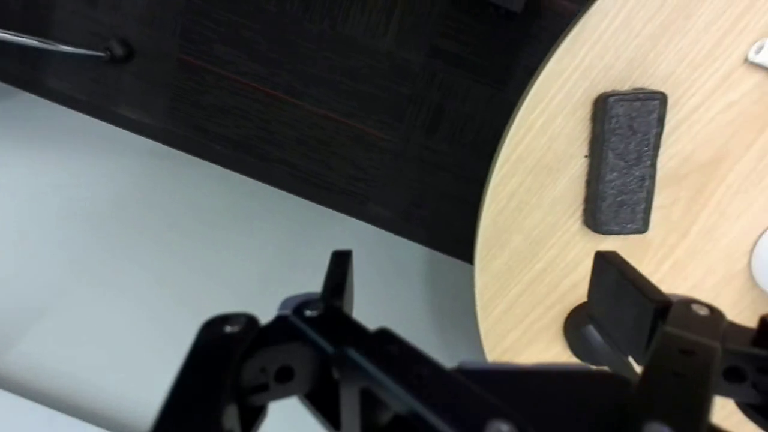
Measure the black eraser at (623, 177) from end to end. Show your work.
Real span ~ 12.3 cm
Endpoints: (618, 234), (631, 90)
Apparent span = sqrt((631 - 618)**2 + (234 - 90)**2) = 145 px
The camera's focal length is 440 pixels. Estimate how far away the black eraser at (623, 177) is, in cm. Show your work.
Distance = focal length * real span / apparent span = 440 * 12.3 / 145 = 37.3 cm
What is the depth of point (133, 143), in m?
1.122
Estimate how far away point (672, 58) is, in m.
0.371
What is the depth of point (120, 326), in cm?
54.7
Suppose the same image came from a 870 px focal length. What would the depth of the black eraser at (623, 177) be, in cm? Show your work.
Distance = focal length * real span / apparent span = 870 * 12.3 / 145 = 73.8 cm
